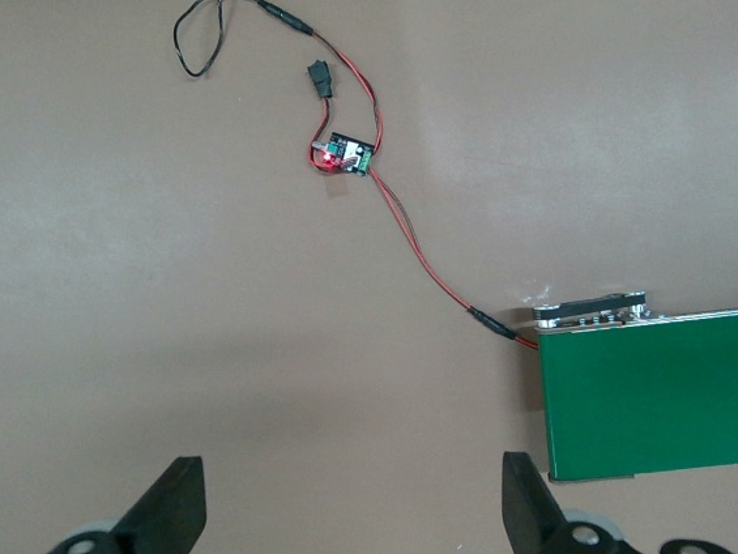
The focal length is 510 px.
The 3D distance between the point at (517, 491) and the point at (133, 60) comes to 23.8in.
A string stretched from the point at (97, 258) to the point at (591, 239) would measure 21.8in.
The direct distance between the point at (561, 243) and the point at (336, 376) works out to 11.4in.
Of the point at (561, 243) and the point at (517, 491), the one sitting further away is the point at (561, 243).
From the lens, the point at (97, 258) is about 22.9in away.
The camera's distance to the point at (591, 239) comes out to 21.5in.
